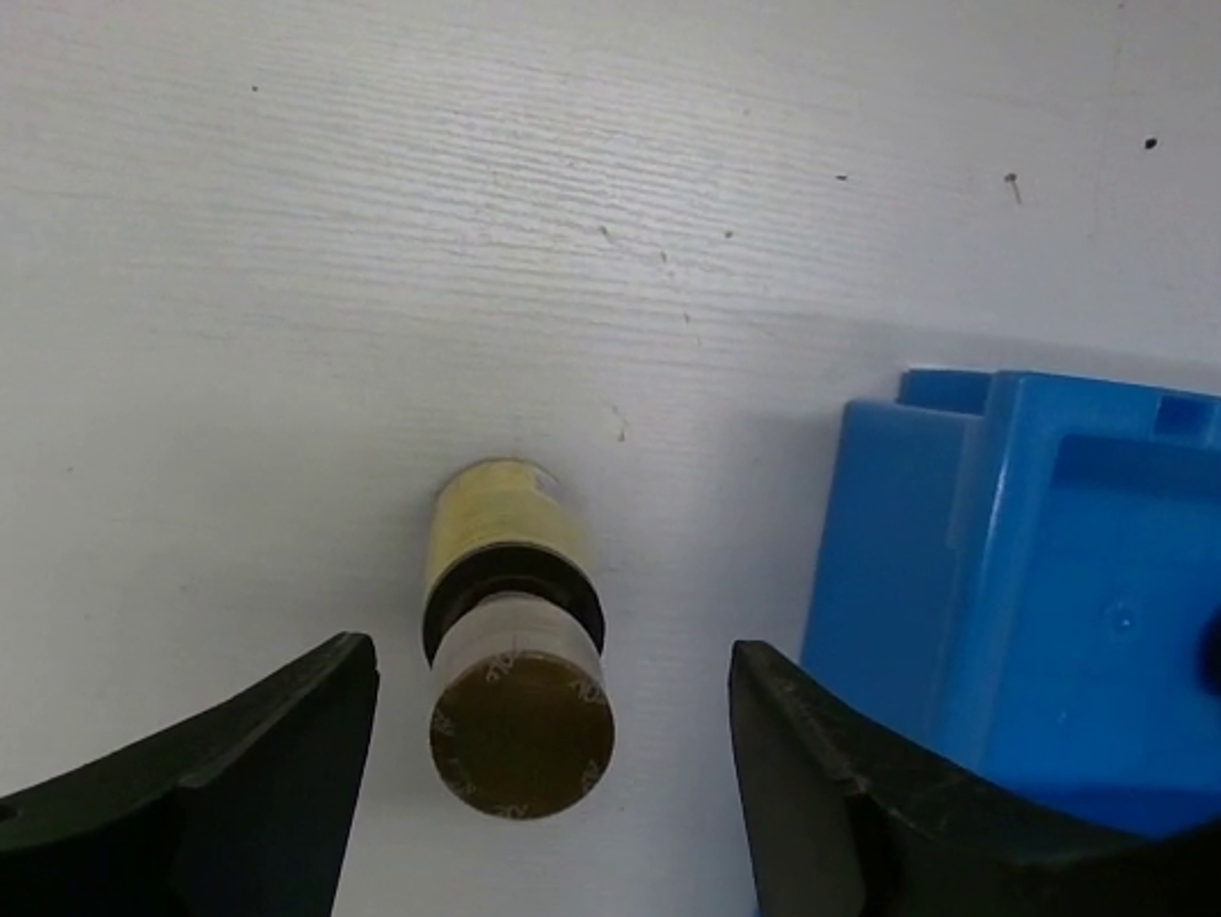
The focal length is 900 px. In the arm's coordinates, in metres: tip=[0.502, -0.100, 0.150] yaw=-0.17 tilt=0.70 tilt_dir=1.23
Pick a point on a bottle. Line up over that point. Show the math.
Bottle: at (520, 687)
Spot straight below the gripper: (547, 658)
Error right in the picture ≈ -0.006 m
Error up in the picture ≈ 0.002 m
Picture right, in the arm's axes = (cos(yaw), sin(yaw)) = (cos(-0.17), sin(-0.17)) = (0.986, -0.169)
Picture up, in the arm's axes = (-sin(yaw), cos(yaw)) = (0.169, 0.986)
Move = error right · picture right + error up · picture up = -0.006 · (0.986, -0.169) + 0.002 · (0.169, 0.986) = (-0.006, 0.003) m
Goal = tip + move = (0.502, -0.100) + (-0.006, 0.003) = (0.496, -0.097) m
Length of the move = √((-0.006)² + 0.003²) = 0.007 m
Already lined up (within 0.02 m)? 0.007 < 0.02, so yes
